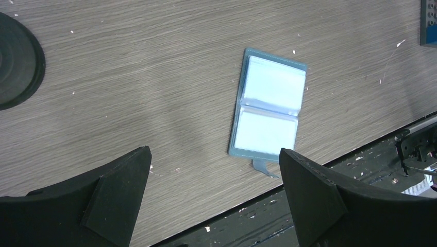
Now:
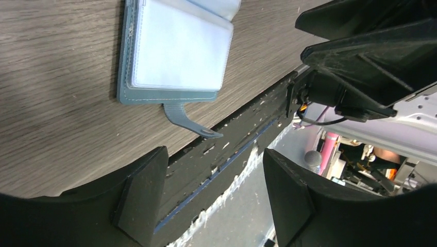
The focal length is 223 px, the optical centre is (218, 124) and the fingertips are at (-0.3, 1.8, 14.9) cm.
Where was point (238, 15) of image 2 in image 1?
[309, 103]
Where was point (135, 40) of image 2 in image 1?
[236, 128]
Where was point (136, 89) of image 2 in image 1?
[237, 149]
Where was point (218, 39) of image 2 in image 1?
[286, 126]
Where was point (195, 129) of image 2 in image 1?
[273, 175]
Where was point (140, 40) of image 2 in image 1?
[239, 128]
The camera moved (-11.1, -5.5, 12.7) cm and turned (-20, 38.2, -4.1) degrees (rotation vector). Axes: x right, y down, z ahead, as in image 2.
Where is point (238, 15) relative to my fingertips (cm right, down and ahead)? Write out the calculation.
Match in image 1: (309, 103)
Lens distortion: small
Without the rotation = (309, 103) rotated by (20, -38.2, 4.1) degrees = (158, 20)
Parallax in x = 158 - 238 = -80 px
Pixels from centre = 158 - 218 = -60 px
Depth = (focal length * move right - pixels from centre * move ahead) / parallax = (223 * (-11.1) - (-60) * 12.7) / (-80) = (-2475.3 - (-762)) / (-80) = -1713.3 / (-80) = 21.4 cm
Right of the camera = (x - centre x) * depth / focal length = (238 - 218) * 21.4 / 223 = 1.9 cm
Down from the camera = (y - centre y) * depth / focal length = (15 - 124) * 21.4 / 223 = -10.5 cm
From the fingertips = (right, down, depth) - fingertips = (1.9, -10.5, 21.4) - (-0.3, 1.8, 14.9) = (2.2, -12.3, 6.5) cm
Between the fingers? no
